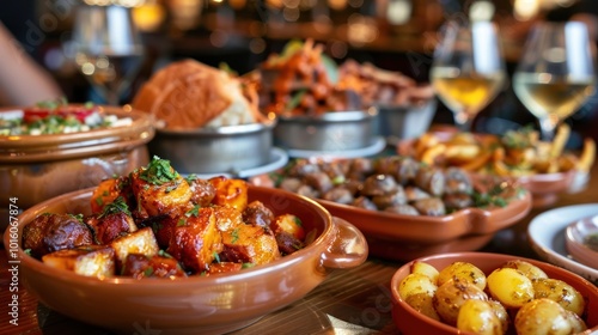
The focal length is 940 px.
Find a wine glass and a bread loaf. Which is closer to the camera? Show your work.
Wine glass: at (468, 68), depth: about 112.4 cm
Bread loaf: at (194, 97), depth: about 98.1 cm
Depths: 98.1 < 112.4
Closer to the camera: bread loaf
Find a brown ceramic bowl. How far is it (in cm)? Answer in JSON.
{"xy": [429, 229], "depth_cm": 75.8}
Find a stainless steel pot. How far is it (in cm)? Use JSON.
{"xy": [215, 148], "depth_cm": 93.8}
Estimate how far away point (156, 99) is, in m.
1.004
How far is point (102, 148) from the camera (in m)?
0.783
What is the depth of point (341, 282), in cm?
74.6
